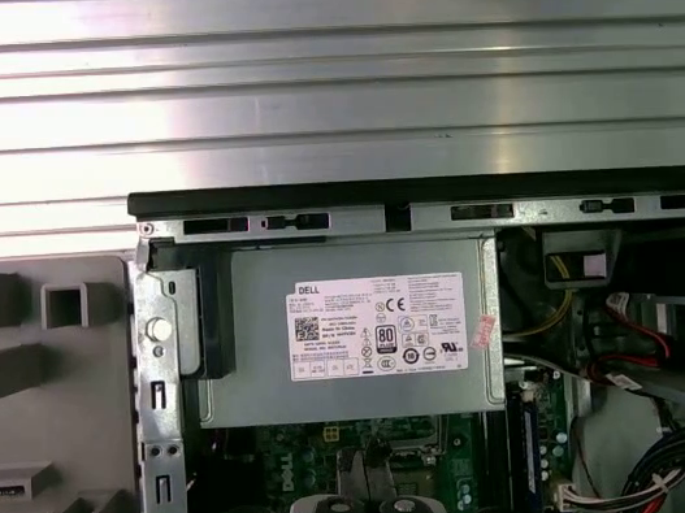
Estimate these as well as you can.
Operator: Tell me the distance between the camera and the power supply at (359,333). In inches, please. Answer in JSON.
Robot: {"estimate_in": 8.8}
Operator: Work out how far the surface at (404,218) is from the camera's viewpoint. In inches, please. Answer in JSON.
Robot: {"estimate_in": 8.6}
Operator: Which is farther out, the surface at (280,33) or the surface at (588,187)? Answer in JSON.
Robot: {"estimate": "surface at (280,33)"}
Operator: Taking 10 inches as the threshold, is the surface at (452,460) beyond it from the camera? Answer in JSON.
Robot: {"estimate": true}
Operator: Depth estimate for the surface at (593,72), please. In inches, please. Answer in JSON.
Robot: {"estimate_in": 15.7}
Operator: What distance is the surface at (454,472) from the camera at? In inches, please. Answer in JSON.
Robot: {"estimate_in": 14.2}
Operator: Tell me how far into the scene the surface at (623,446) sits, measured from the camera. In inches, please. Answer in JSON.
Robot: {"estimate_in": 14.9}
